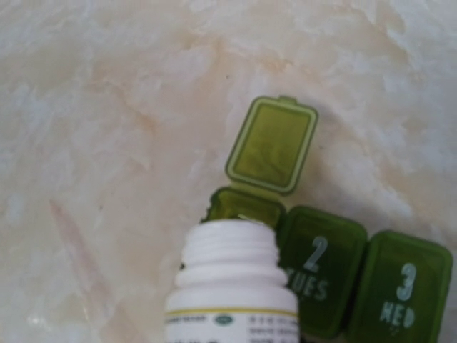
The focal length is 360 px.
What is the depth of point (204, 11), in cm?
21.4
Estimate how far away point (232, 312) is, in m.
0.07
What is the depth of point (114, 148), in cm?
18.2
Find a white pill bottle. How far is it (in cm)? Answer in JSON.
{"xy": [232, 298], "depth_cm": 7.6}
